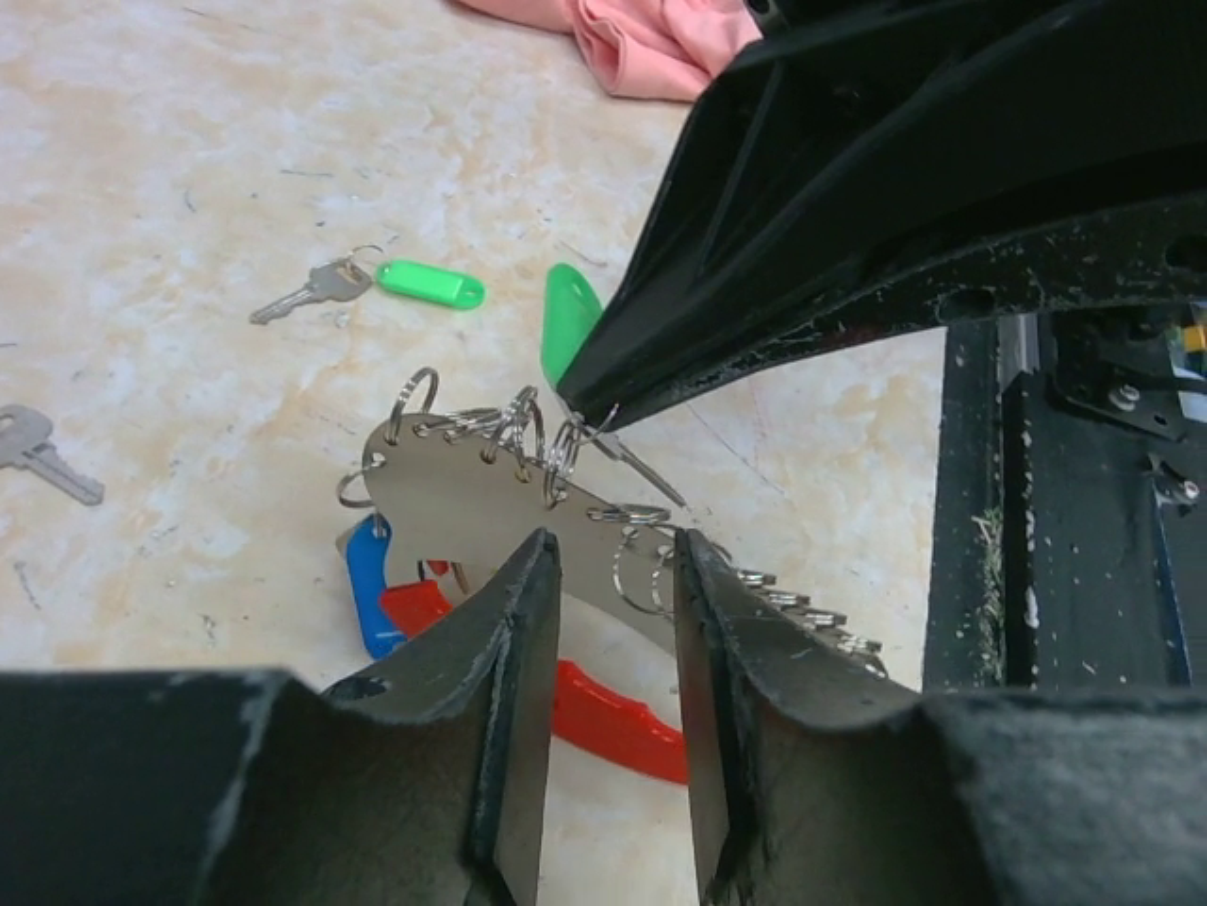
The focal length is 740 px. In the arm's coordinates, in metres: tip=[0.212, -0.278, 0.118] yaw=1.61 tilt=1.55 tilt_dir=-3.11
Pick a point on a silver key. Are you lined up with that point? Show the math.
Silver key: pixel (336, 282)
Spot straight below the gripper: (579, 694)
Error right in the image ≈ -0.113 m
Error up in the image ≈ 0.181 m
Image right, in the arm's axes = (cos(yaw), sin(yaw)) = (cos(1.61), sin(1.61)) = (-0.039, 0.999)
Image up, in the arm's axes = (-sin(yaw), cos(yaw)) = (-0.999, -0.039)
Move = error right × image right + error up × image up = -0.113 × (-0.039, 0.999) + 0.181 × (-0.999, -0.039) = (-0.176, -0.120) m
Goal = tip + move = (0.212, -0.278) + (-0.176, -0.120) = (0.036, -0.398) m
Length of the move = √((-0.176)² + (-0.120)²) = 0.213 m
Lined up (within 0.02 m)? 0.213 ≥ 0.02, so no
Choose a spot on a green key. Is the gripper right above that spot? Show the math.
Green key: pixel (404, 278)
Spot straight below the gripper: (579, 694)
Error right in the image ≈ -0.084 m
Error up in the image ≈ 0.184 m
Image right, in the arm's axes = (cos(yaw), sin(yaw)) = (cos(1.61), sin(1.61)) = (-0.039, 0.999)
Image up, in the arm's axes = (-sin(yaw), cos(yaw)) = (-0.999, -0.039)
Move = error right × image right + error up × image up = -0.084 × (-0.039, 0.999) + 0.184 × (-0.999, -0.039) = (-0.181, -0.091) m
Goal = tip + move = (0.212, -0.278) + (-0.181, -0.091) = (0.031, -0.369) m
Length of the move = √((-0.181)² + (-0.091)²) = 0.203 m
Lined up (within 0.02 m)? 0.203 ≥ 0.02, so no
